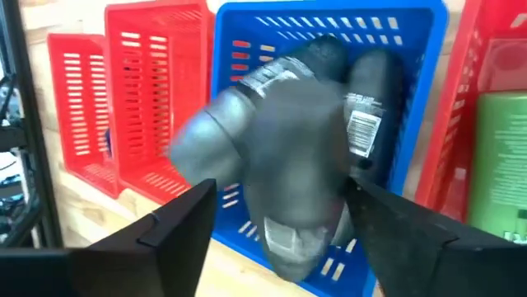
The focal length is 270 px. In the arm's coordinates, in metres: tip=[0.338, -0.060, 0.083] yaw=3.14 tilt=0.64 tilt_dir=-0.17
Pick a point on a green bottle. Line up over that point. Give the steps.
Green bottle: at (502, 157)
Going straight down, the gripper lands at: (287, 193)
Error right in the image ≈ 0.070 m
Error up in the image ≈ 0.013 m
Image right, in the arm's axes = (cos(yaw), sin(yaw)) = (cos(3.14), sin(3.14)) = (-1.000, 0.002)
Image up, in the arm's axes = (-sin(yaw), cos(yaw)) = (-0.002, -1.000)
Move = error right × image right + error up × image up = 0.070 × (-1.000, 0.002) + 0.013 × (-0.002, -1.000) = (-0.070, -0.013) m
Goal = tip + move = (0.338, -0.060) + (-0.070, -0.013) = (0.268, -0.073) m
Distance to move = √((-0.070)² + (-0.013)²) = 0.071 m
Lined up already (within 0.02 m)? 0.071 ≥ 0.02, so no
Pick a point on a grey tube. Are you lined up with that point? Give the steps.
Grey tube: at (276, 157)
Going straight down, the gripper lands at: (287, 193)
Error right in the image ≈ 0.001 m
Error up in the image ≈ 0.018 m
Image right, in the arm's axes = (cos(yaw), sin(yaw)) = (cos(3.14), sin(3.14)) = (-1.000, 0.002)
Image up, in the arm's axes = (-sin(yaw), cos(yaw)) = (-0.002, -1.000)
Move = error right × image right + error up × image up = 0.001 × (-1.000, 0.002) + 0.018 × (-0.002, -1.000) = (-0.001, -0.018) m
Goal = tip + move = (0.338, -0.060) + (-0.001, -0.018) = (0.337, -0.078) m
Distance to move = √((-0.001)² + (-0.018)²) = 0.018 m
Lined up (within 0.02 m)? 0.018 < 0.02, so yes
